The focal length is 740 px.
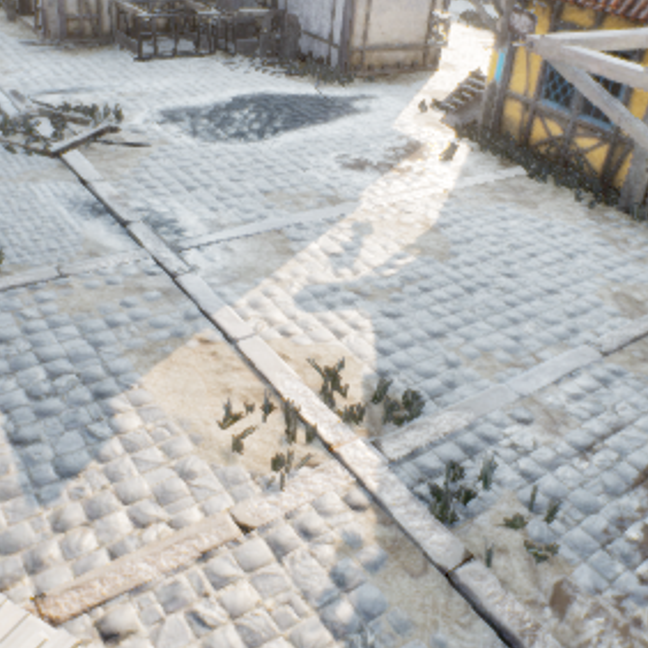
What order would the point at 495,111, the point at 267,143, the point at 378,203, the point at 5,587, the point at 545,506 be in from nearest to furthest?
the point at 5,587, the point at 545,506, the point at 378,203, the point at 267,143, the point at 495,111

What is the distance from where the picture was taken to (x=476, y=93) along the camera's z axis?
48.7ft

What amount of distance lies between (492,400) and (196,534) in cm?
315

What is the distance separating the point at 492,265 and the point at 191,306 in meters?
4.01

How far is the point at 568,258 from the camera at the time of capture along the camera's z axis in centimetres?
1003

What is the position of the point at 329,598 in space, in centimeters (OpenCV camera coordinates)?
(5, 187, 544)

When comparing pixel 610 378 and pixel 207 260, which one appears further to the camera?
pixel 207 260

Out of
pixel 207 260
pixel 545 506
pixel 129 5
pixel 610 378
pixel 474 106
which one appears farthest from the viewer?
pixel 129 5

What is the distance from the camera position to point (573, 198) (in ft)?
38.7

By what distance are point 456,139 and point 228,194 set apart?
5.22 metres

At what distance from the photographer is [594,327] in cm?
864

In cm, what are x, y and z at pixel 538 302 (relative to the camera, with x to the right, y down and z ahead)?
(266, -31, 899)

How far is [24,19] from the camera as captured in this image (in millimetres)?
17361

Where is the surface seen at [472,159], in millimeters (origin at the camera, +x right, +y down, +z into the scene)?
(2682, -2996, 12850)

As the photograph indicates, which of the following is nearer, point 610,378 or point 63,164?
point 610,378

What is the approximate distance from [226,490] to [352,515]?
103 centimetres

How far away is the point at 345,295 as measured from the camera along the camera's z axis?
870cm

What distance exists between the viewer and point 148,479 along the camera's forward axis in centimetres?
617

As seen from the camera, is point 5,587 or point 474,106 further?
point 474,106

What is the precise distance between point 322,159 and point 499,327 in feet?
16.6

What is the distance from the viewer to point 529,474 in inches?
259

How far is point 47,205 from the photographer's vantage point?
390 inches

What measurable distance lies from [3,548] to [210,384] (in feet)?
7.36
